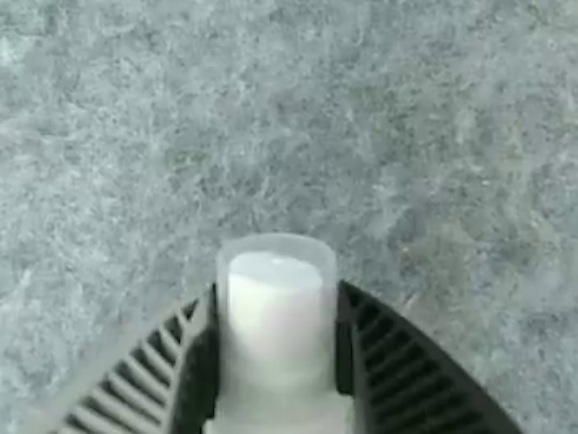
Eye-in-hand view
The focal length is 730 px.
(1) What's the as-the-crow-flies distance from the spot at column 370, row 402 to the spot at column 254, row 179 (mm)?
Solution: Around 86 millimetres, point to point.
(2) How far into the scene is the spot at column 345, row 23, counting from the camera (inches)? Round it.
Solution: Depth: 7 inches.
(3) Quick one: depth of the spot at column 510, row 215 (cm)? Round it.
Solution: Approximately 18 centimetres.
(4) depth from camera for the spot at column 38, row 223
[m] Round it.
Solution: About 0.18 metres.
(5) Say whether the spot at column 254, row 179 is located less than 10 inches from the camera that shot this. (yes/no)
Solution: Yes
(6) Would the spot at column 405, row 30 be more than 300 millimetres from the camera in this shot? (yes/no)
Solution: No
